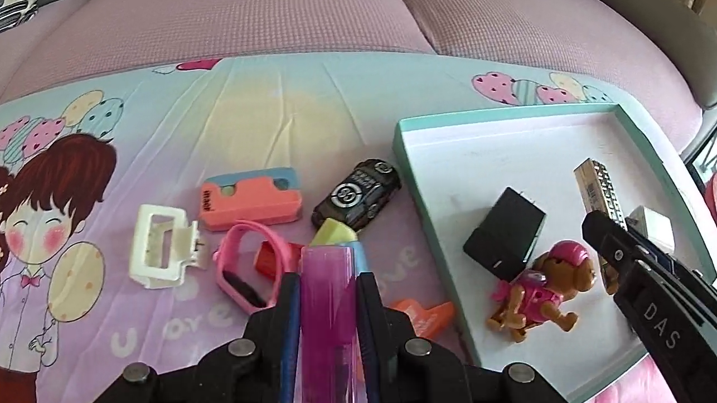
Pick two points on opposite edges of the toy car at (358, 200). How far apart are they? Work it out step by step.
Real span ≈ 3.4 cm
Opposite edges: (340, 183), (375, 217)
Span in the image = sqrt((375 - 340)^2 + (217 - 183)^2) = 49 px
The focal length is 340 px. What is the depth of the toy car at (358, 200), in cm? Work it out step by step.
Depth = focal length * real span / span in the image = 340 * 3.4 / 49 = 23.6 cm
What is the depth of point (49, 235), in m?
0.223
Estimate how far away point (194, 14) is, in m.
0.437
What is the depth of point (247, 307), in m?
0.190
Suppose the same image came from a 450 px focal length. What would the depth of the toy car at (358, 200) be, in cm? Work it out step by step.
Depth = focal length * real span / span in the image = 450 * 3.4 / 49 = 31.2 cm
